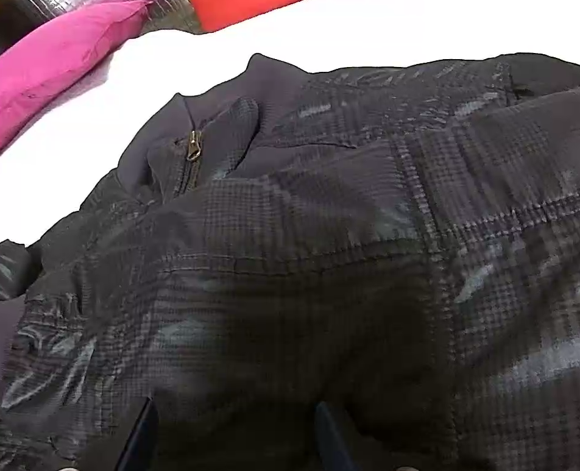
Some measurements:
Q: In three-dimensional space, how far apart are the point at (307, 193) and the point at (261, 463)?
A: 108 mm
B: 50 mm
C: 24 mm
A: A
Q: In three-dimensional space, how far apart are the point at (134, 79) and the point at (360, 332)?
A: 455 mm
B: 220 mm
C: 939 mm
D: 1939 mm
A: A
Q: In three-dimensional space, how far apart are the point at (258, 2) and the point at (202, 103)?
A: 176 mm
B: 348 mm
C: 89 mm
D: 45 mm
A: B
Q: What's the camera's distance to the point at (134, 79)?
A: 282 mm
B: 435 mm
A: B
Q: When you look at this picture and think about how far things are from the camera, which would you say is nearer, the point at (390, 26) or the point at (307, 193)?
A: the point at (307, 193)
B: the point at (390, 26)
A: A
